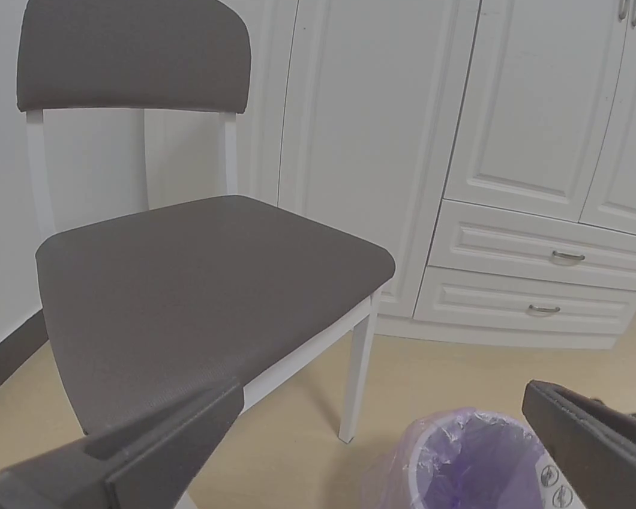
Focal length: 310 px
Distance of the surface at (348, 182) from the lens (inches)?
28.7
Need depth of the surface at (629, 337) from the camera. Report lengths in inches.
33.2
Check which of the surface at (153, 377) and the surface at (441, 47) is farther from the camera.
surface at (441, 47)
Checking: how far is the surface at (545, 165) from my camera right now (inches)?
23.8
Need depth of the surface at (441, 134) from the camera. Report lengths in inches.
25.0
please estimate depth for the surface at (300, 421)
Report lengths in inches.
25.5
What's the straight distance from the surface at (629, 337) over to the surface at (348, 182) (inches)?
50.5
